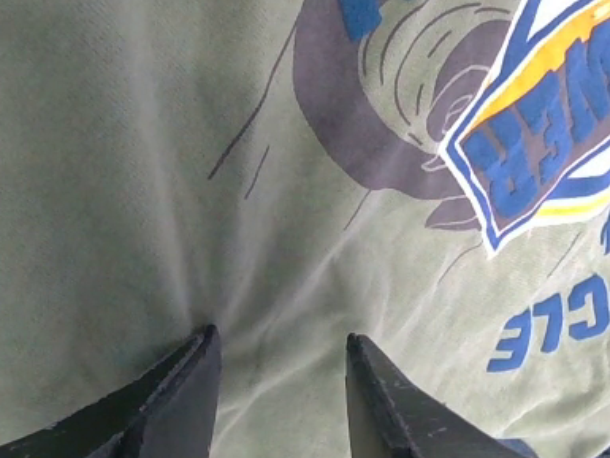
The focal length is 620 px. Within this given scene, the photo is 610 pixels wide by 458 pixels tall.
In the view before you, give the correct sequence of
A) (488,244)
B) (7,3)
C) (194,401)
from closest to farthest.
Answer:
(7,3) < (194,401) < (488,244)

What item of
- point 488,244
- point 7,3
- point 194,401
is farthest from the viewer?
point 488,244

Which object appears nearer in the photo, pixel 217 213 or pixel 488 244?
pixel 217 213

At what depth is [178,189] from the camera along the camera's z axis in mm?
126

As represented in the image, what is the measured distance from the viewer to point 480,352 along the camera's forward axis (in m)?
0.219

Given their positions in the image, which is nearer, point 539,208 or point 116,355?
point 116,355

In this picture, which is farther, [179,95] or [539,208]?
[539,208]

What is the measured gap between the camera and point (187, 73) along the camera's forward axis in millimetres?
116

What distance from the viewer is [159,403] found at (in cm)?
9.5

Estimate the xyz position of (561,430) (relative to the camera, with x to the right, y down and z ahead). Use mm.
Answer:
(119, 93, 281)

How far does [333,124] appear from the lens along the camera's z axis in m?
0.138

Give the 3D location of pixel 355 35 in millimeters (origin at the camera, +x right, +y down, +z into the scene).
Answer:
(10, -39, 129)

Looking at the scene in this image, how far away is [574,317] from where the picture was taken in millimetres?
240

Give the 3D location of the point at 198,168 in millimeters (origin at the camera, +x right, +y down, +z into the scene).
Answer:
(-21, -12, 127)

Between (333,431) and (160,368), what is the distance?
3.62 inches

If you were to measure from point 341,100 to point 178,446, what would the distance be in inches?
3.06

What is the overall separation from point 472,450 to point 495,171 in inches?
4.33

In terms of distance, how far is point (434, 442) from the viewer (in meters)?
0.081

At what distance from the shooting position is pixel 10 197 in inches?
4.26

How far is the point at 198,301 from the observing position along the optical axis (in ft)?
0.462

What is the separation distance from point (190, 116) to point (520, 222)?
116 millimetres

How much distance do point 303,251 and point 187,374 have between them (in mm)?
49

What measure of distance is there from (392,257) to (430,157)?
29 millimetres
